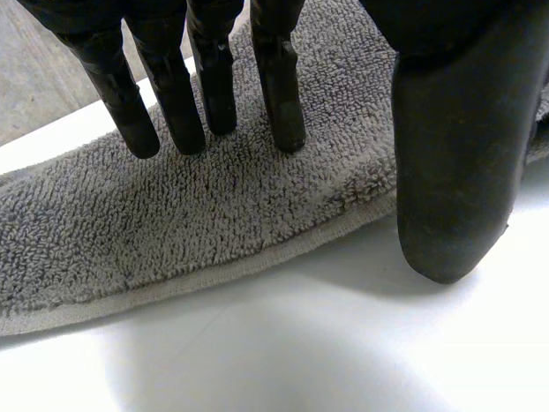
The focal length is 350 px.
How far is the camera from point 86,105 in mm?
555

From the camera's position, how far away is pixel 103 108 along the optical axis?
0.52m

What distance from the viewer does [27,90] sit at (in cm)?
49.7

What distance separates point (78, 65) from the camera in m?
0.54

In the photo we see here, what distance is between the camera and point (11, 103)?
1.602 ft

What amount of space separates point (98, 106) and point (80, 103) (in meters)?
0.04

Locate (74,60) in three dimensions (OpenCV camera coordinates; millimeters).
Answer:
(-307, -224, 531)

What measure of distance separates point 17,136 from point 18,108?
0.128 ft

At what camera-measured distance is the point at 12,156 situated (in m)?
0.45

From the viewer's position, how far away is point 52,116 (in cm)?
52.5

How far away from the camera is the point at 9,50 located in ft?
1.56

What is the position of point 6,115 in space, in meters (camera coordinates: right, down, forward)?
(-0.377, -0.128, 0.486)

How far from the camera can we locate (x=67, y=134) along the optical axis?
1.541 ft

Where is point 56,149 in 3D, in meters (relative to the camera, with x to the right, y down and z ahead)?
(-0.279, -0.072, 0.440)
